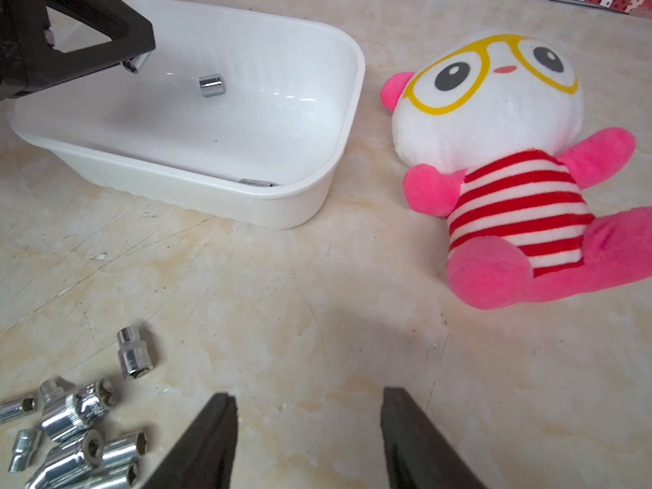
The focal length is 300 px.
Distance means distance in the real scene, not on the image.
- pixel (500, 440) to pixel (16, 157) dist: 44.0 cm
- lens-to-pixel (569, 239) distance: 18.1 cm
- pixel (20, 294) depth (from camera): 20.8 cm
